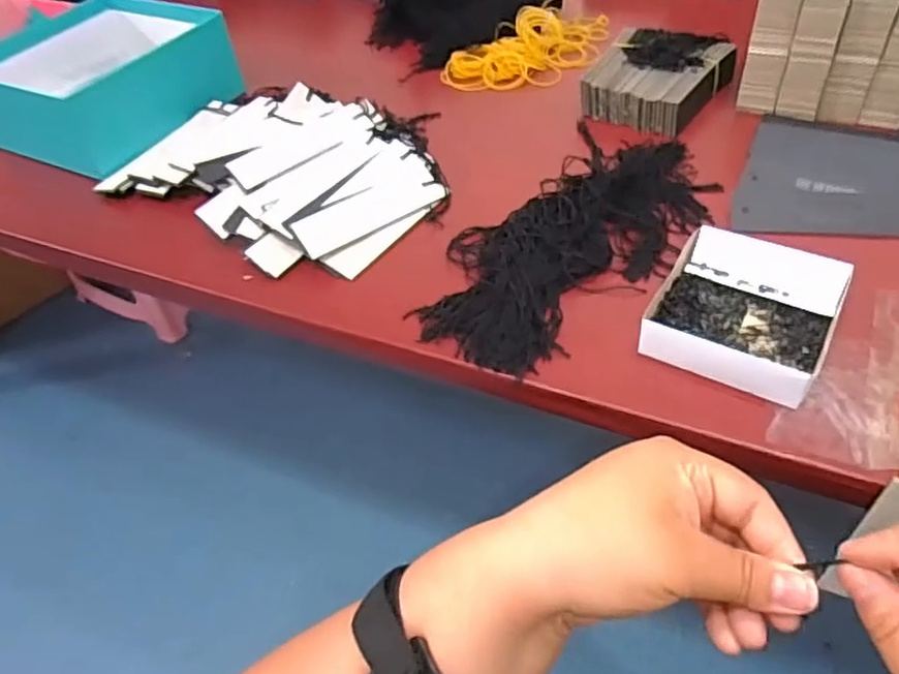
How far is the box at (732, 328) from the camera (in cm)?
42.0
